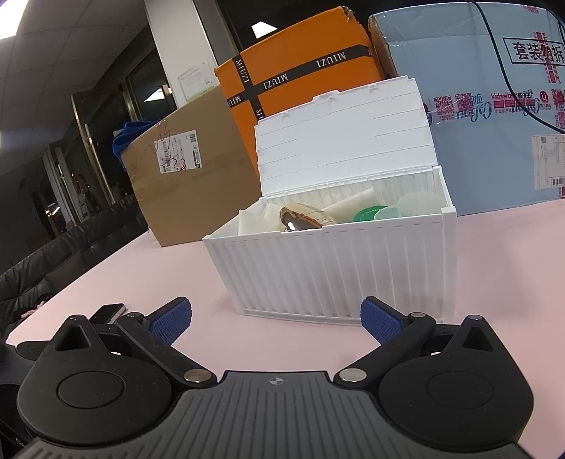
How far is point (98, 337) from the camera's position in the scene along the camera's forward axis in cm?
6.6

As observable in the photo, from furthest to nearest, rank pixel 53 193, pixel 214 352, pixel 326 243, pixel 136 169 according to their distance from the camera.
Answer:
1. pixel 53 193
2. pixel 136 169
3. pixel 214 352
4. pixel 326 243

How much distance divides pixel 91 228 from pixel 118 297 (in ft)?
5.890

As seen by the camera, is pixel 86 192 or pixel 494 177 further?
pixel 86 192

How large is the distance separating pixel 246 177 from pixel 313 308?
30.1 cm

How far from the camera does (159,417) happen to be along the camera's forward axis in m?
0.041

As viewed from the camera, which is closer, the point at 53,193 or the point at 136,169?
the point at 136,169

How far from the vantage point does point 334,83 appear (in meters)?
0.260

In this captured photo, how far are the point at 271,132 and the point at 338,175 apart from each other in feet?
0.347

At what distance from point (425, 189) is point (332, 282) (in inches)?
5.12

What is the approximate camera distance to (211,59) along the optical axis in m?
1.558

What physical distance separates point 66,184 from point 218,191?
4.288 metres

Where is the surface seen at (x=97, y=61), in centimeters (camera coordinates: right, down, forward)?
(-210.8, -208.2, 208.0)

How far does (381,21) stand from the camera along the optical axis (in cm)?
21.8

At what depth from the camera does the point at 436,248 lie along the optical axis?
0.465 feet

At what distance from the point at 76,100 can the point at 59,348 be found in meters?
3.281

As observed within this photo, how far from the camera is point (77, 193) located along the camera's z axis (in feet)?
11.975

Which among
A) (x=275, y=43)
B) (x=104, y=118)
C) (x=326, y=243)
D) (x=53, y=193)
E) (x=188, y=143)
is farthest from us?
(x=53, y=193)

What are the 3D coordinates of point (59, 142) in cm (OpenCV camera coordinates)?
(-359.7, -157.8, 310.8)

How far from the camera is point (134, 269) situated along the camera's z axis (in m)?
0.588

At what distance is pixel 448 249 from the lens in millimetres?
138

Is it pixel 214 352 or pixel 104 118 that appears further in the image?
pixel 104 118

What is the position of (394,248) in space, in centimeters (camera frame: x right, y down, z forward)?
(7.8, 0.8, 15.8)
